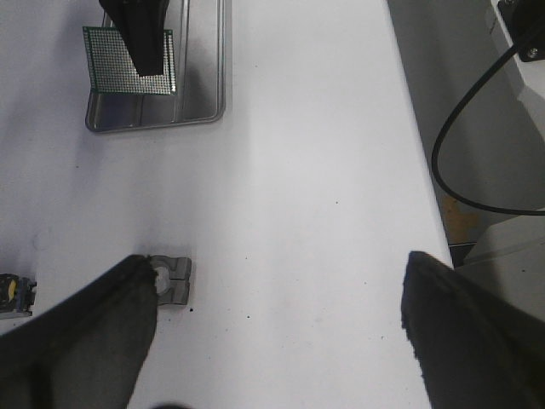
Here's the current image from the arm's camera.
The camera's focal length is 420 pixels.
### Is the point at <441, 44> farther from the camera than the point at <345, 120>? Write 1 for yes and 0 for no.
1

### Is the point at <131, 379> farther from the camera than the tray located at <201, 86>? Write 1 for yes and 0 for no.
0

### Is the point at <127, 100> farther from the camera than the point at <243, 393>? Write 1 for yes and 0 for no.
1

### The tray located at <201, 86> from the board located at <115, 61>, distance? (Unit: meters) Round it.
Roughly 0.10m.

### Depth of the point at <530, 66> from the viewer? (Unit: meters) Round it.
Roughly 0.39m.

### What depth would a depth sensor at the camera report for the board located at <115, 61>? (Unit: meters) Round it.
Roughly 0.44m.

